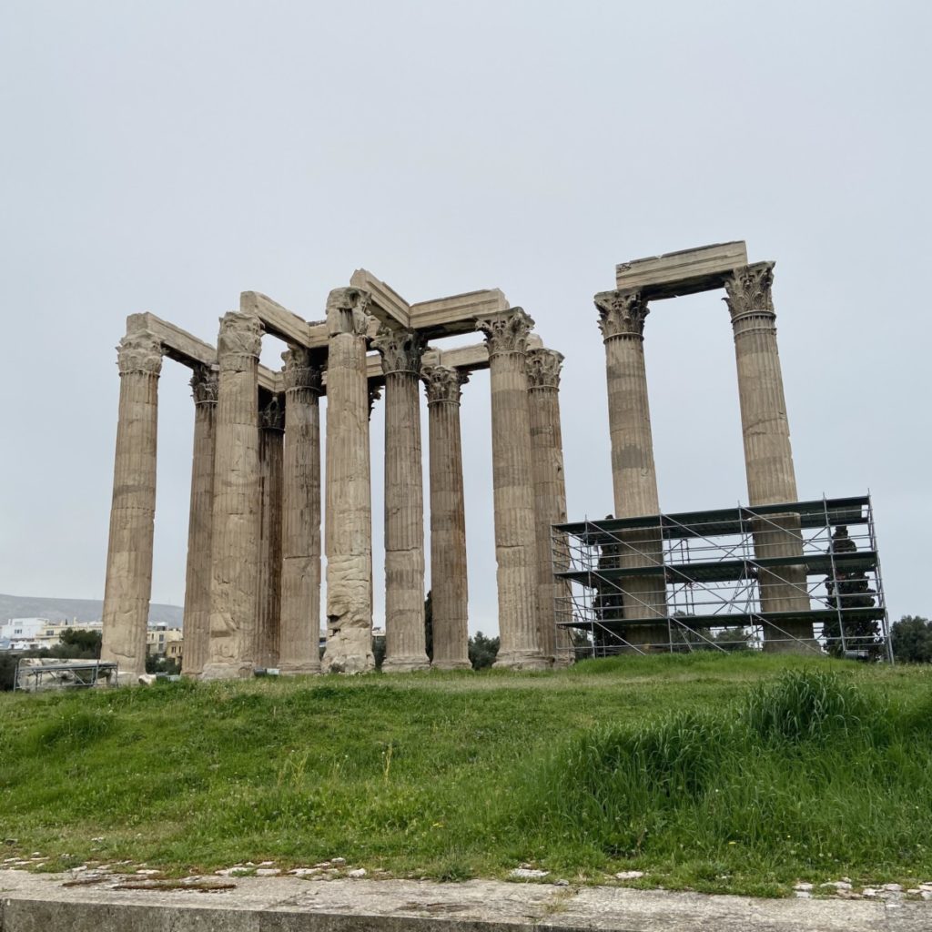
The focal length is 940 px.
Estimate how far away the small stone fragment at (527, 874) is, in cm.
737.9
